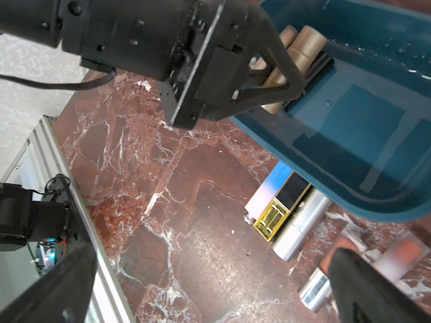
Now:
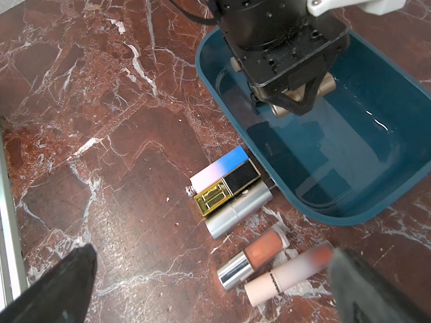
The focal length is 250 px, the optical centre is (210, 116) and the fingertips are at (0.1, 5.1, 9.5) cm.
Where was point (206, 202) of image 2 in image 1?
[266, 227]
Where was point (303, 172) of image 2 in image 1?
[360, 164]
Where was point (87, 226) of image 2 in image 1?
[173, 276]
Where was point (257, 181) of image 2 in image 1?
[310, 189]
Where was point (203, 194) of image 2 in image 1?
[261, 219]
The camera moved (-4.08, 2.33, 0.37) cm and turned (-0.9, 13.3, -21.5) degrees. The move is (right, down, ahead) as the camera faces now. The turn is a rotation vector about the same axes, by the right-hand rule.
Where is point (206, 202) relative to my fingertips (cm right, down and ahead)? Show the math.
Match in image 1: (266, 227)
Lens distortion: small, but non-square pixels can throw off triangulation
Depth by eye ≈ 26.8 cm
Right of the camera ≈ -0.4 cm
Down from the camera ≈ 8.7 cm
From the fingertips = (right, down, depth) - fingertips = (-0.4, 8.7, 26.8) - (0.1, 5.1, 9.5) = (-0.5, 3.6, 17.3) cm
Would the fingertips close on that exact spot? no
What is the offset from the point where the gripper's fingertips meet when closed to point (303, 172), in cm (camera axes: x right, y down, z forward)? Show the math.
Match in image 1: (360, 164)
Lens distortion: small
With the camera's turn undone = (360, 164) rotated by (0.9, -13.3, 21.5) degrees = (267, 192)
Parallax in x = 267 - 303 = -36 px
Pixels from centre = 267 - 210 = 57 px
Depth = (focal length * move right - pixels from centre * move ahead) / parallax = (250 * (-4.08) - 57 * 0.37) / (-36) = (-1020 - 21.09) / (-36) = -1041.09 / (-36) = 28.9 cm
Right of the camera ≈ 10.8 cm
Down from the camera ≈ 6.1 cm
From the fingertips = (right, down, depth) - fingertips = (10.8, 6.1, 28.9) - (0.1, 5.1, 9.5) = (10.7, 1.0, 19.4) cm
Would the fingertips close on that exact spot? no
